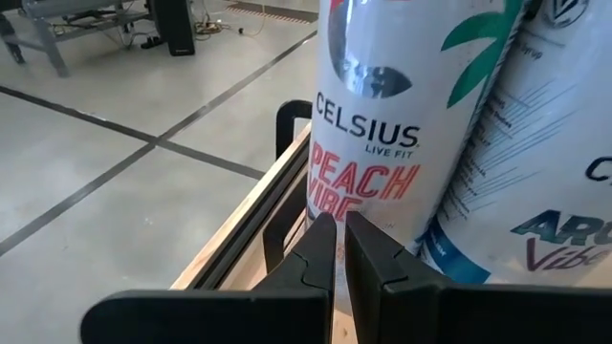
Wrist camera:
**Question:** Tell me the distance from the camera to the Peach Vibe can @ [368, 124].
**Answer:** roughly 91 mm

**Question:** What's the distance to pixel [593, 75] from the camera position?
**Answer:** roughly 68 mm

**Question:** Depth estimate for pixel [557, 178], please.
**Answer:** roughly 81 mm

**Question:** i need the depth for pixel [438, 187]
**Answer:** roughly 108 mm

**Question:** How far is pixel [215, 205] from where the picture was taken?
**Answer:** roughly 1544 mm

**Question:** Let me know the depth of pixel [415, 23].
**Answer:** roughly 72 mm

